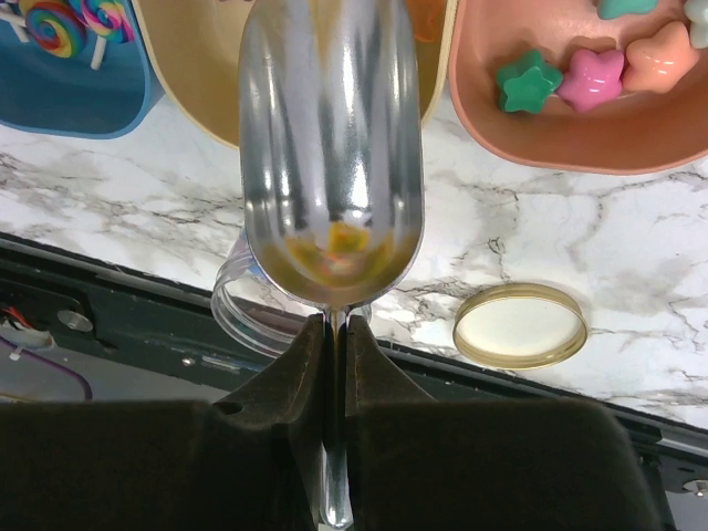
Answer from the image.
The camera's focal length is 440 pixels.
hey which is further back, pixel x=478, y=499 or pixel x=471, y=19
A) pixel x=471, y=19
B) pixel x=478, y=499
A
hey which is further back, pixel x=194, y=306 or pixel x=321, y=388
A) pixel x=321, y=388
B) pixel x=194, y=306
B
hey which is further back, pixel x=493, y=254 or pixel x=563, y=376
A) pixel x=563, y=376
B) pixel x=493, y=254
A
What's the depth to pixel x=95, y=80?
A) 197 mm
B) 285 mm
A
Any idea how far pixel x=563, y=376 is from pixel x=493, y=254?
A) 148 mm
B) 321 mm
A
